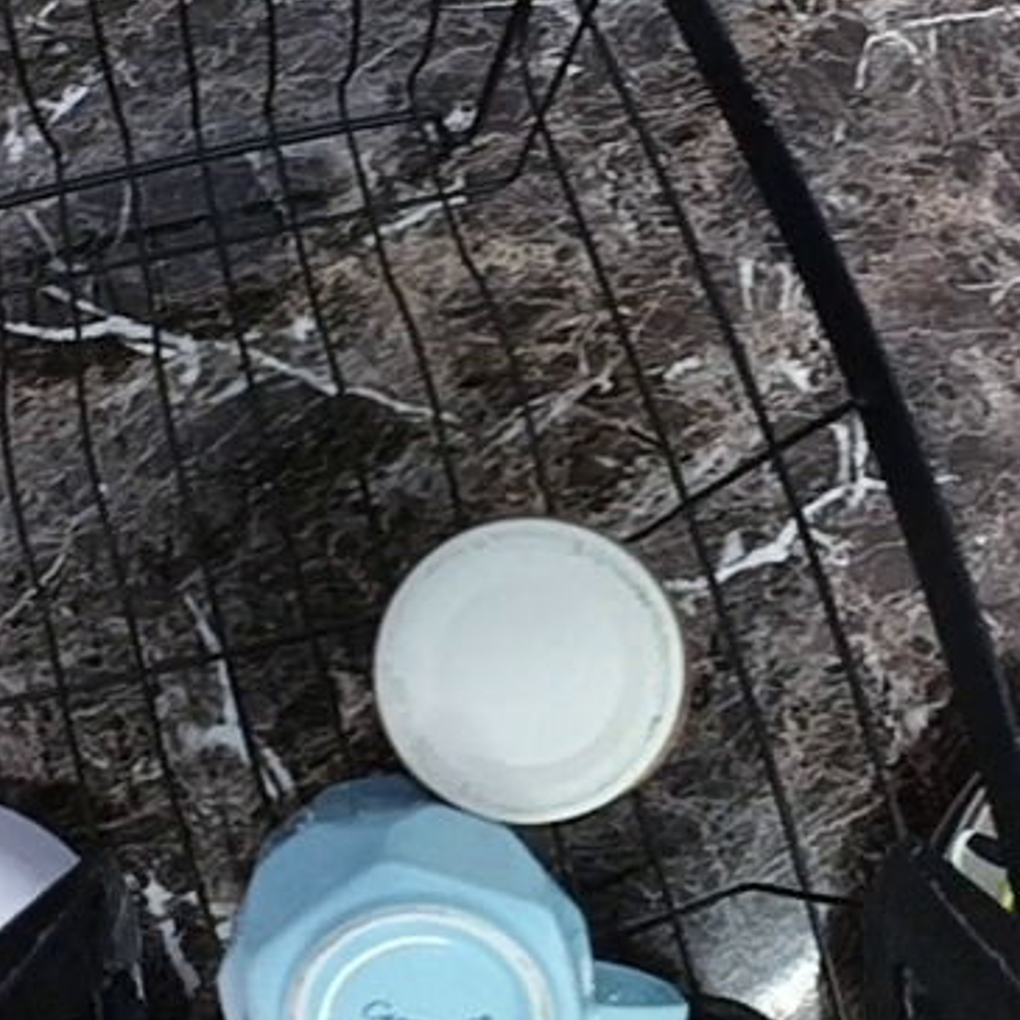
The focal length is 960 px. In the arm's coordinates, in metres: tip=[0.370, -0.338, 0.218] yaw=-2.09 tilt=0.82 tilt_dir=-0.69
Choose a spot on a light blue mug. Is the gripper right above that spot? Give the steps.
Light blue mug: at (403, 931)
Going straight down, the gripper lands at: (435, 859)
Gap right in the image ≈ -0.005 m
Gap up in the image ≈ -0.013 m
Image right, in the arm's axes = (cos(yaw), sin(yaw)) = (cos(-2.09), sin(-2.09)) = (-0.496, -0.868)
Image up, in the arm's axes = (-sin(yaw), cos(yaw)) = (0.868, -0.496)
Move = gap right × image right + gap up × image up = -0.005 × (-0.496, -0.868) + (-0.013) × (0.868, -0.496) = (-0.009, 0.011) m
Target = tip + move = (0.370, -0.338) + (-0.009, 0.011) = (0.361, -0.327) m
Length of the move = √((-0.009)² + 0.011²) = 0.014 m
Lined up (within 0.02 m)? 0.014 < 0.02, so yes
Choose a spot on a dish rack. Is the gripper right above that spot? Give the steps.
Dish rack: at (210, 224)
Going straight down, the gripper lands at: (435, 859)
Gap right in the image ≈ -0.070 m
Gap up in the image ≈ 0.204 m
Image right, in the arm's axes = (cos(yaw), sin(yaw)) = (cos(-2.09), sin(-2.09)) = (-0.496, -0.868)
Image up, in the arm's axes = (-sin(yaw), cos(yaw)) = (0.868, -0.496)
Move = gap right × image right + gap up × image up = -0.070 × (-0.496, -0.868) + 0.204 × (0.868, -0.496) = (0.212, -0.040) m
Target = tip + move = (0.370, -0.338) + (0.212, -0.040) = (0.582, -0.378) m
Length of the move = √(0.212² + (-0.040)²) = 0.216 m
Lined up (within 0.02 m)? 0.216 ≥ 0.02, so no
